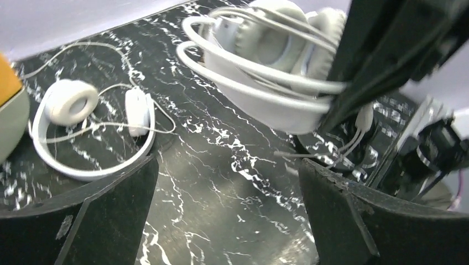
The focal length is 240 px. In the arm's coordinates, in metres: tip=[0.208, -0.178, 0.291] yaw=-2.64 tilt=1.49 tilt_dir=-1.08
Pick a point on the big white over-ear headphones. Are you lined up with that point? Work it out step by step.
Big white over-ear headphones: pixel (69, 102)
Where the gripper would land if lowered straight down: (199, 246)
Gap right in the picture: about -0.245 m
Gap up in the picture: about 0.210 m
Picture right, in the arm's axes = (cos(yaw), sin(yaw)) = (cos(-2.64), sin(-2.64)) = (-0.877, -0.481)
Picture up, in the arm's axes = (-sin(yaw), cos(yaw)) = (0.481, -0.877)
Move = gap right * picture right + gap up * picture up = -0.245 * (-0.877, -0.481) + 0.210 * (0.481, -0.877) = (0.316, -0.066) m
New position = tip + move = (0.208, -0.178) + (0.316, -0.066) = (0.524, -0.244) m
Length of the move = sqrt(0.316^2 + (-0.066)^2) = 0.323 m
Lined up (within 0.02 m)? 0.323 >= 0.02, so no
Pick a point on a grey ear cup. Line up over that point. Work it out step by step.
Grey ear cup: pixel (313, 64)
Where the gripper would land if lowered straight down: (199, 246)
Gap right in the picture: about 0.069 m
Gap up in the picture: about 0.088 m
Picture right, in the arm's axes = (cos(yaw), sin(yaw)) = (cos(-2.64), sin(-2.64)) = (-0.877, -0.481)
Picture up, in the arm's axes = (-sin(yaw), cos(yaw)) = (0.481, -0.877)
Move = gap right * picture right + gap up * picture up = 0.069 * (-0.877, -0.481) + 0.088 * (0.481, -0.877) = (-0.018, -0.110) m
New position = tip + move = (0.208, -0.178) + (-0.018, -0.110) = (0.190, -0.288) m
Length of the move = sqrt((-0.018)^2 + (-0.110)^2) = 0.111 m
Lined up before the move (within 0.02 m)? 0.111 >= 0.02, so no
